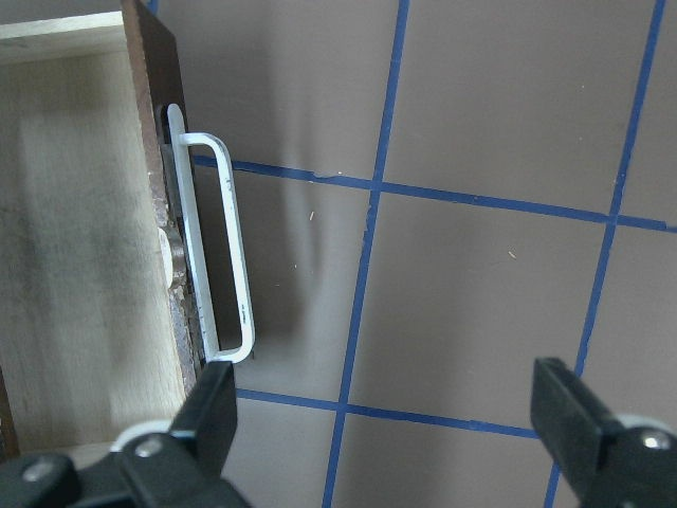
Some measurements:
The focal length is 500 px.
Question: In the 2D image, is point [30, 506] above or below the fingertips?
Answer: In the 2D image, point [30, 506] is below the fingertips.

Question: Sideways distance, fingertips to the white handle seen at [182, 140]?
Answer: The arm's lateral step to align the jaws with the white handle is 12.7 cm to the left.

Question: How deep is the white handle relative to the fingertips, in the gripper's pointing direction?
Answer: To be level with the white handle, the gripper must still advance 19.2 cm.

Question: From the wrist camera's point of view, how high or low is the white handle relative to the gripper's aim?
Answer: To line the gripper up with the white handle in its own frame, it must move 7.6 cm up.

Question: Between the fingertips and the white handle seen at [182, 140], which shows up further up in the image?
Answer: The white handle seen at [182, 140] is further up in the image.

